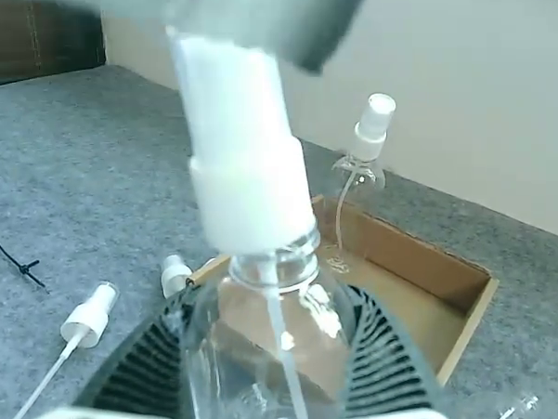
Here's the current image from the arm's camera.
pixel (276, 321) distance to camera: 0.090 m
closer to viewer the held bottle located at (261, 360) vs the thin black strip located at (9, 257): the held bottle
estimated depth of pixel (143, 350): 0.088 m
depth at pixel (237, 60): 0.073 m
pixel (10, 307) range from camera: 0.285 m
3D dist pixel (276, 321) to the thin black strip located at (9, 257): 0.308 m
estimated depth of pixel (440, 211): 0.435 m
